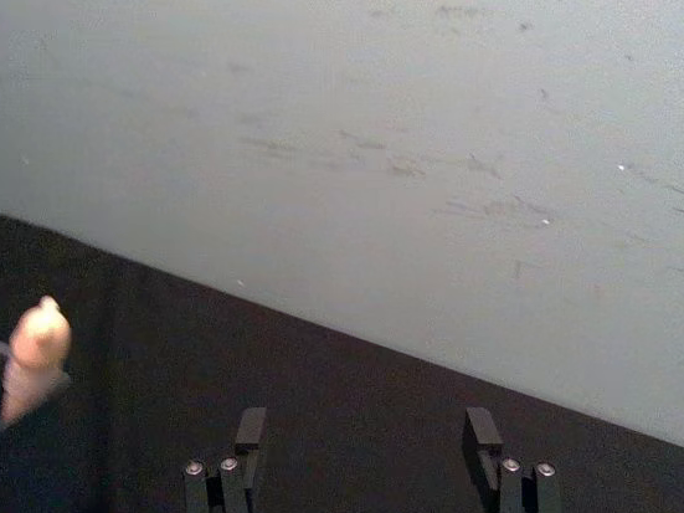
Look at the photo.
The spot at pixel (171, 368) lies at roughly 39 centimetres from the camera.
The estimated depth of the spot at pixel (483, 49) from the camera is 35 centimetres.
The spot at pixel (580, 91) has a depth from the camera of 34 centimetres.
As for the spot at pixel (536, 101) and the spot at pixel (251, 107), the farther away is the spot at pixel (251, 107).
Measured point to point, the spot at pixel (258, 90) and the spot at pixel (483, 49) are 19 centimetres apart.
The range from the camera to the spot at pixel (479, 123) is 37 centimetres.
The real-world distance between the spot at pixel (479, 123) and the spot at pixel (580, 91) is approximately 7 centimetres.
